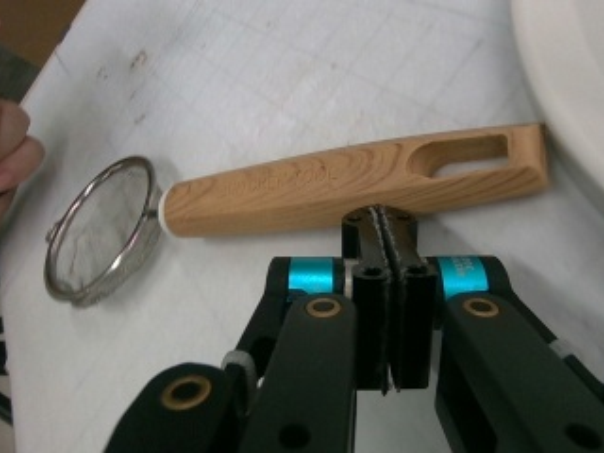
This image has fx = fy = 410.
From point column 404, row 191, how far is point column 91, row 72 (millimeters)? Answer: 293 millimeters.
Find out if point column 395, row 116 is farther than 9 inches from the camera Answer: No.
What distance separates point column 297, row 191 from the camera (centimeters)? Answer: 12.0 centimeters.
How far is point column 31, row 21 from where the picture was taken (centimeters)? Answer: 153.3 centimeters.
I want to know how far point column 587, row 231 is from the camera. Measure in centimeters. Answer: 8.2 centimeters.
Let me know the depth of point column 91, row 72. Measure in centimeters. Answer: 30.7 centimeters.
